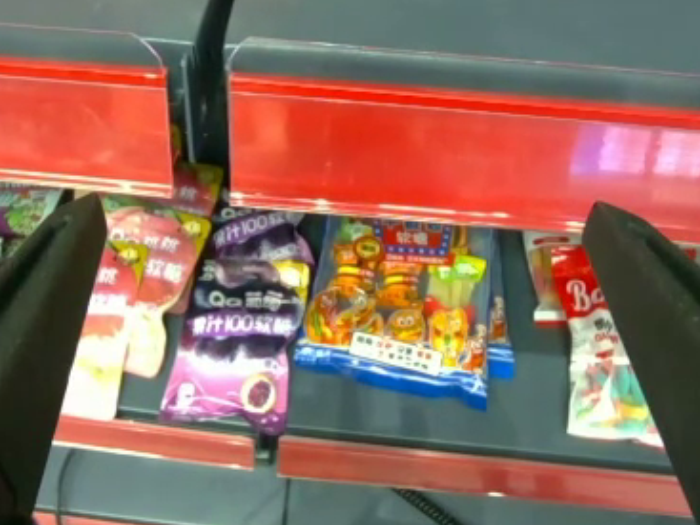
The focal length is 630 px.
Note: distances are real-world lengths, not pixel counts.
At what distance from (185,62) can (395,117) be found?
64mm

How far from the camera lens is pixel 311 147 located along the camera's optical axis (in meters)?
0.19

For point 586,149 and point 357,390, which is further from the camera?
point 357,390

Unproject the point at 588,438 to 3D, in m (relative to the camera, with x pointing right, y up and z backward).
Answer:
(0.195, -0.144, -0.532)

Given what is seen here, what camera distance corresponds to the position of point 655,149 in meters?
0.19

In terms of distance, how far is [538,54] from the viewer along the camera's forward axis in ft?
0.61

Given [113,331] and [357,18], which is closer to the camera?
[357,18]

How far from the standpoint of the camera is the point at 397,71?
0.607 feet

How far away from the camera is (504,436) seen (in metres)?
0.52

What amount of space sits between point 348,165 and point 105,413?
1.311 ft

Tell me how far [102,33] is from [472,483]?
0.46 meters

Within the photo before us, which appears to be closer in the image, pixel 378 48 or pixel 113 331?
pixel 378 48

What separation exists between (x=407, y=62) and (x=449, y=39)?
0.053ft

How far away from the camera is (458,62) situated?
18.4 cm

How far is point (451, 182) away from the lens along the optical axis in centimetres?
20.1

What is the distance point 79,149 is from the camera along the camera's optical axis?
0.642 ft

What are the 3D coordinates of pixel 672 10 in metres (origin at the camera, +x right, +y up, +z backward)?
(0.101, 0.079, -0.200)

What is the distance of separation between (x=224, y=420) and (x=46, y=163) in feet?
1.15

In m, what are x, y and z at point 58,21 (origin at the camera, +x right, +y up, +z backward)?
(-0.089, 0.073, -0.181)

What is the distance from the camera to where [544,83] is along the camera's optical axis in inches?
7.37

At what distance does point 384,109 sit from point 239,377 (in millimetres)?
380
